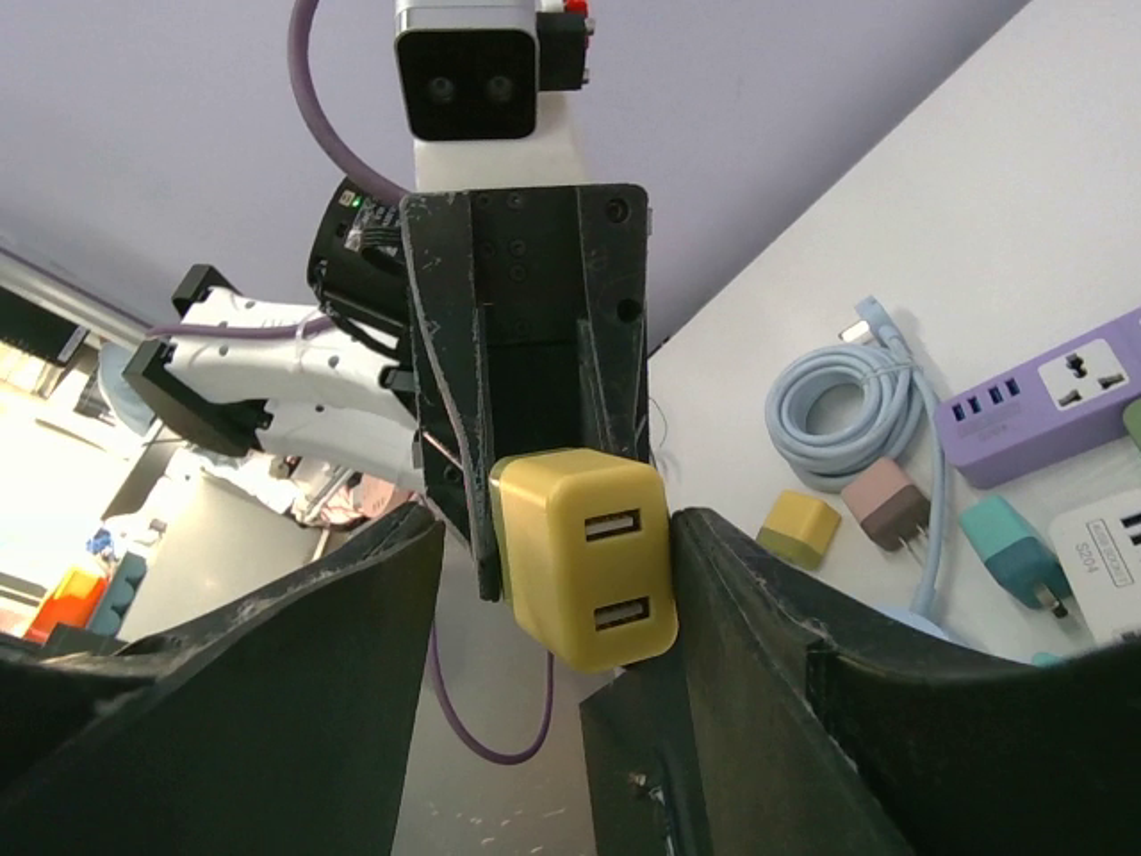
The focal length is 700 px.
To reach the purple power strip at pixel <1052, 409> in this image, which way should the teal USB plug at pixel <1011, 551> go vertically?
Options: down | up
up

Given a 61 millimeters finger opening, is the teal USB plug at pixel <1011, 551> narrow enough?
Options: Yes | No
Yes

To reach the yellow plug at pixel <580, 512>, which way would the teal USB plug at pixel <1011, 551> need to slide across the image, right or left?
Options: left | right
left

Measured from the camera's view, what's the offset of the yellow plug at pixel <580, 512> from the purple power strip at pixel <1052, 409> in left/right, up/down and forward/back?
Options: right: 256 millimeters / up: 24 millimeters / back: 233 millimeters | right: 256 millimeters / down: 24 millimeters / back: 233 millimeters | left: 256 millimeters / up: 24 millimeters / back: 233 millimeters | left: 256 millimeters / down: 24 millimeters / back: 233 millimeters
left: 256 millimeters / down: 24 millimeters / back: 233 millimeters

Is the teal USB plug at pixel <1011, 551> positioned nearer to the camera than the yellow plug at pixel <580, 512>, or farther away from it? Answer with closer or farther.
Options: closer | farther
farther

